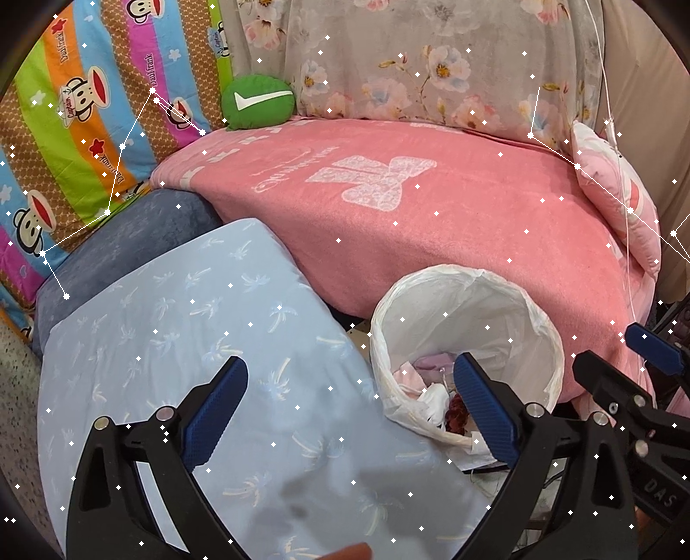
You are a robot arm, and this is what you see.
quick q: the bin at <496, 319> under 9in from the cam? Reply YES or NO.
NO
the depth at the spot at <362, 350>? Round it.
22in or so.
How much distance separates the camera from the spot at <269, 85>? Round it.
Roughly 37in.
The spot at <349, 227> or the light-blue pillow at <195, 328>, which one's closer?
That would be the light-blue pillow at <195, 328>.
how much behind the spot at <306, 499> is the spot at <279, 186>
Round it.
Just about 13in.
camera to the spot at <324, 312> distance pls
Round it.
I'd estimate 13in.
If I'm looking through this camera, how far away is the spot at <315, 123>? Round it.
The spot at <315, 123> sits about 37in away.
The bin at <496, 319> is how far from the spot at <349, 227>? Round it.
Roughly 11in in a straight line.
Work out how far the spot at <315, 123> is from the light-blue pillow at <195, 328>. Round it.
Somewhere around 37in.
